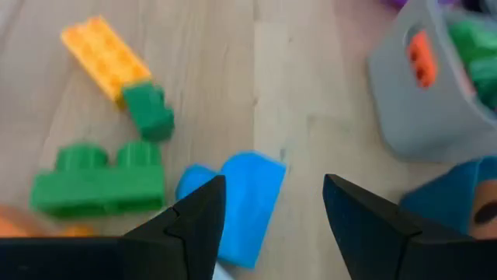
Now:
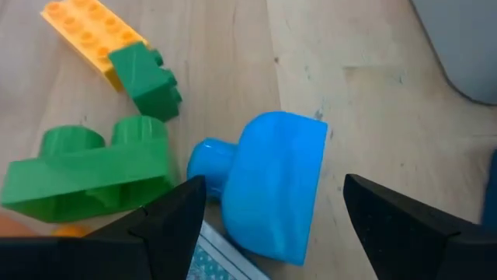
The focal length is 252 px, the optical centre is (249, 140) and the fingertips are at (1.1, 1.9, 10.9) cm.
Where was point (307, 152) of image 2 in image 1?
[268, 190]
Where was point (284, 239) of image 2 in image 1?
[241, 248]
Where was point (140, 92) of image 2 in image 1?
[146, 125]
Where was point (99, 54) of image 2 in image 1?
[110, 79]
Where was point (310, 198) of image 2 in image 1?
[265, 220]
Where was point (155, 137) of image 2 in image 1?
[153, 163]
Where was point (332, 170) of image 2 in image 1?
[285, 200]
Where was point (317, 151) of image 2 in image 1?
[275, 187]
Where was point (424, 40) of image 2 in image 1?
[369, 100]
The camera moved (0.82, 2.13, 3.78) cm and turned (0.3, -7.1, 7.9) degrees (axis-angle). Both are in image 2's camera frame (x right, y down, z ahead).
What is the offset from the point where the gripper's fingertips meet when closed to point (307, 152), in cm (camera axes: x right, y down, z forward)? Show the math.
In image 1: (268, 190)
Lens distortion: small
Without the rotation = (268, 190) rotated by (-0.3, 7.1, -7.9) degrees = (307, 187)
Disparity in y = 187 - 152 = 35 px
Pixels from centre = 187 - 140 = 47 px
Depth = (focal length * move down - pixels from centre * move ahead) / disparity = (252 * 2.13 - 47 * 3.78) / 35 = (536.76 - 177.66) / 35 = 359.1 / 35 = 10.3 cm
Right of the camera = (x - centre x) * depth / focal length = (307 - 249) * 10.3 / 252 = 2.4 cm
Down from the camera = (y - centre y) * depth / focal length = (152 - 140) * 10.3 / 252 = 0.5 cm
From the fingertips = (right, down, depth) - fingertips = (2.4, 0.5, 10.3) - (1.1, 1.9, 10.9) = (1.3, -1.4, -0.6) cm
Between the fingers? maybe
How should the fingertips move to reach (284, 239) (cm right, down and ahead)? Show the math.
In image 1: (241, 248)
Lens distortion: small
Without the rotation = (241, 248) rotated by (-0.3, 7.1, -7.9) degrees = (287, 248)
Disparity in y = 248 - 239 = 9 px, too small to triangulate
Depth by eye ≈ 9.5 cm
Right of the camera = (x - centre x) * depth / focal length = (284 - 249) * 9.5 / 252 = 1.3 cm
Down from the camera = (y - centre y) * depth / focal length = (239 - 140) * 9.5 / 252 = 3.7 cm
From the fingertips = (right, down, depth) - fingertips = (1.3, 3.7, 9.5) - (1.1, 1.9, 10.9) = (0.2, 1.8, -1.4) cm
Between the fingers? maybe
